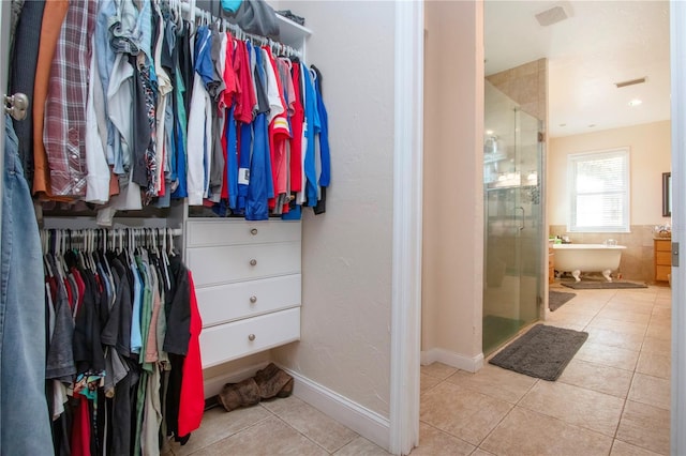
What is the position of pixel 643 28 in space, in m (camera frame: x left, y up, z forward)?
(-2.65, 1.76, 3.07)

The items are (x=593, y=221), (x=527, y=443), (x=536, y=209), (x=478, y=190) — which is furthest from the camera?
(x=593, y=221)

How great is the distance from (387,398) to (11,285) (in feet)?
4.37

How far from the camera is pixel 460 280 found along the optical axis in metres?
2.36

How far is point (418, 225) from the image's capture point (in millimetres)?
1495

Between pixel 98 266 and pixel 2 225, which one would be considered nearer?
pixel 2 225

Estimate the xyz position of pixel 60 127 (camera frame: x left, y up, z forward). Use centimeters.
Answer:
(88, 31, 108)

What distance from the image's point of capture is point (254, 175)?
1525mm

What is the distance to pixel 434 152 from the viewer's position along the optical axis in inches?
97.7

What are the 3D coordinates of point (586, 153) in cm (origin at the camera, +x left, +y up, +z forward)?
(-452, 138, 645)

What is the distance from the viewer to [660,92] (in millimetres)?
4473

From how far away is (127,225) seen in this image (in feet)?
5.01

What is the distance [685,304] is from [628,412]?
1002mm

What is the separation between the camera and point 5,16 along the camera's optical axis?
2.90 ft

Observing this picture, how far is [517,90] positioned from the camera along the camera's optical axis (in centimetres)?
369

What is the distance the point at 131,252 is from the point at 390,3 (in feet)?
4.89

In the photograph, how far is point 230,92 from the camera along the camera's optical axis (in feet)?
4.75

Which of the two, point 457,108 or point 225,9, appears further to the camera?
point 457,108

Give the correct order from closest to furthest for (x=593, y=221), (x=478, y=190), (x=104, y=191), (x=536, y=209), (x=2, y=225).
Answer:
1. (x=2, y=225)
2. (x=104, y=191)
3. (x=478, y=190)
4. (x=536, y=209)
5. (x=593, y=221)

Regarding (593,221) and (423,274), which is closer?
(423,274)

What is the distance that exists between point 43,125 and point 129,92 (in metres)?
0.28

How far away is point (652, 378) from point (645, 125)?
5.56 meters

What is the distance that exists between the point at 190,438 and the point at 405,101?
5.68ft
